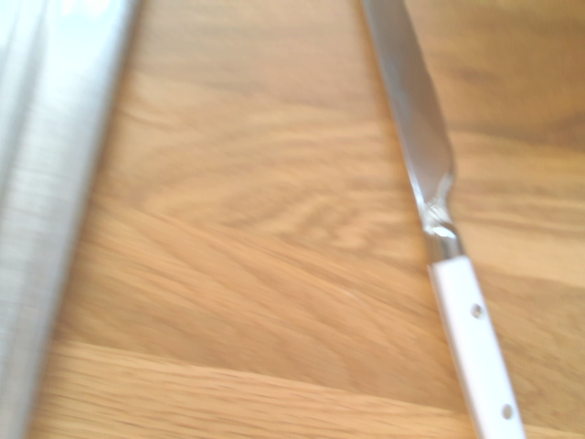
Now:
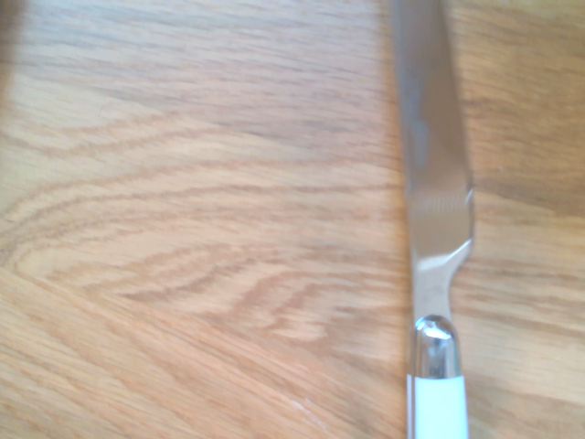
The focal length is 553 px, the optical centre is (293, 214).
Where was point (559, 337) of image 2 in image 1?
[539, 235]
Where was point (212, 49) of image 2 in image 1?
[272, 48]
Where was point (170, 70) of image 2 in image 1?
[244, 64]
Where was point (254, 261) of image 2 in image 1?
[312, 194]
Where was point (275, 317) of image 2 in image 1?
[329, 233]
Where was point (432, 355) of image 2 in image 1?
[445, 251]
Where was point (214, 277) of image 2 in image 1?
[283, 206]
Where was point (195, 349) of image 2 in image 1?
[273, 258]
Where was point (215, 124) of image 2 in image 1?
[277, 99]
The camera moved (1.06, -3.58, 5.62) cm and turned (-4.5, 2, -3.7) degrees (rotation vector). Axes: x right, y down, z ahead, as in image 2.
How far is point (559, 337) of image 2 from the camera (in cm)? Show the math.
In image 1: (539, 235)
Lens distortion: small
Without the rotation = (539, 235) rotated by (4.5, -2, 3.7) degrees = (516, 207)
Parallax in y = 207 − 337 = -130 px
Pixels from centre = 207 − 214 = -7 px
Depth = (focal length × move down − pixels from centre × move ahead) ÷ parallax = (553 × (-3.58) − (-7) × 5.62) ÷ (-130) = (-1979.74 − (-39.34)) ÷ (-130) = -1940.4 ÷ (-130) = 14.9 cm
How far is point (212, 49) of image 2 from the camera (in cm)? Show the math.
In image 1: (272, 48)
Lens distortion: small
Without the rotation = (272, 48) rotated by (4.5, -2, 3.7) degrees = (264, -3)
Parallax in x = 264 − 212 = 52 px
Pixels from centre = 264 − 293 = -29 px
Depth = (focal length × move right − pixels from centre × move ahead) ÷ parallax = (553 × 1.06 − (-29) × 5.62) ÷ 52 = (586.18 − (-162.98)) ÷ 52 = 749.16 ÷ 52 = 14.4 cm
